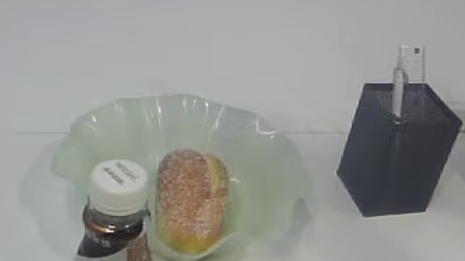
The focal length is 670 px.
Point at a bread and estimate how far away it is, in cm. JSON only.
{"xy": [193, 178], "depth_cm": 54.9}
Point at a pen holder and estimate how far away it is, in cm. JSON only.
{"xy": [394, 157], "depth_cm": 61.6}
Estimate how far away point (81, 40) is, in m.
0.832
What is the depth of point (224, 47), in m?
0.891
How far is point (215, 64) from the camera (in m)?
0.848
